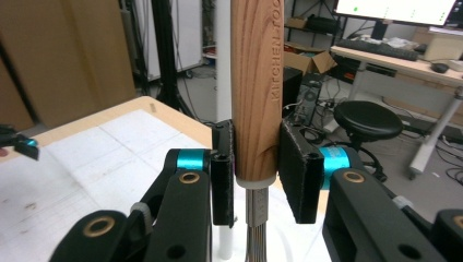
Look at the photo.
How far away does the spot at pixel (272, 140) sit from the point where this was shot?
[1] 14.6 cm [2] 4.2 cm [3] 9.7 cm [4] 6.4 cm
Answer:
3
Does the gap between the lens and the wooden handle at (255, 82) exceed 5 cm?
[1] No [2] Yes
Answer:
2
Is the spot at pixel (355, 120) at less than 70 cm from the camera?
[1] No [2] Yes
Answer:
1
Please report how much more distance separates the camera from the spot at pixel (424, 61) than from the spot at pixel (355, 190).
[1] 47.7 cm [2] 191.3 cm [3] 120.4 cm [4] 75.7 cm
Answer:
3
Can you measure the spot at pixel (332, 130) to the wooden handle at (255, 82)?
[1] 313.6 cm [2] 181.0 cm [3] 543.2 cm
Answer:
2
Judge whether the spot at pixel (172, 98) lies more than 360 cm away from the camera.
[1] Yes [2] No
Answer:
2
